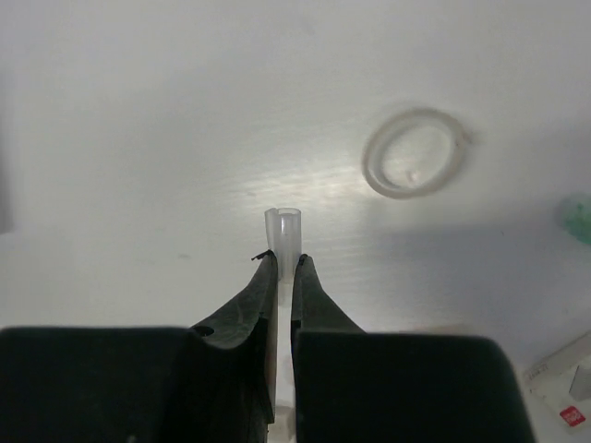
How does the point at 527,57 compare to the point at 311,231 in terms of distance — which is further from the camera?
the point at 311,231

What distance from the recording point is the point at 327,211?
23.5 cm

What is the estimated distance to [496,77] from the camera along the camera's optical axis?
7.62 inches

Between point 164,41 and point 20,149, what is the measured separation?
19.1cm

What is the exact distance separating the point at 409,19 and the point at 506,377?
0.725ft

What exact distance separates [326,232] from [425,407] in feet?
0.68

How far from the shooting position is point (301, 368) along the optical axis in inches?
1.27

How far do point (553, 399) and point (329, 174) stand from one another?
0.17 meters

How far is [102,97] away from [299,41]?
176 mm

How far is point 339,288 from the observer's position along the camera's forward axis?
9.34 inches

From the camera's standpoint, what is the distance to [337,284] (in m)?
0.24

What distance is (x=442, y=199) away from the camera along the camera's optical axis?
8.24 inches

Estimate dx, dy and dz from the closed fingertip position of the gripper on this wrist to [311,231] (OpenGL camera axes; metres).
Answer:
(0.011, 0.011, -0.091)

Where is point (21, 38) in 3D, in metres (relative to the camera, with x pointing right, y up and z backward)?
(-0.254, 0.163, -0.324)

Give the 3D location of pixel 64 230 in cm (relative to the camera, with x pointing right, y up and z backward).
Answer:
(-21.9, -1.0, -32.8)

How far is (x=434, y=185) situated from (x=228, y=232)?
0.474 feet

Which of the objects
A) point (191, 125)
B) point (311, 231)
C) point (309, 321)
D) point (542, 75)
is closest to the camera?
point (309, 321)

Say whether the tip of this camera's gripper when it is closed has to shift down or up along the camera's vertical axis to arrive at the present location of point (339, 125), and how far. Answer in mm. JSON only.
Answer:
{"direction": "up", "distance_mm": 77}

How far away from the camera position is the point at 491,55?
193mm

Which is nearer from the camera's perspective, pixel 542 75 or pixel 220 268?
pixel 542 75

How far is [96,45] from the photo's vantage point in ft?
0.96

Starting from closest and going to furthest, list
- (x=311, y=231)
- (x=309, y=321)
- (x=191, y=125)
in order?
(x=309, y=321) → (x=311, y=231) → (x=191, y=125)

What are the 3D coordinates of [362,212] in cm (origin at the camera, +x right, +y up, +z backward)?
(3.7, 0.4, -22.7)

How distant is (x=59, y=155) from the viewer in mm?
321

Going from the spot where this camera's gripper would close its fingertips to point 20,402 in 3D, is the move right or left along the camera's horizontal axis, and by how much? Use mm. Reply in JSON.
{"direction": "left", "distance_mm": 18}

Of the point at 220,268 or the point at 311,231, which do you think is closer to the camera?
the point at 311,231

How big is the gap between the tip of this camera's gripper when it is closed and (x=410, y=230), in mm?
99
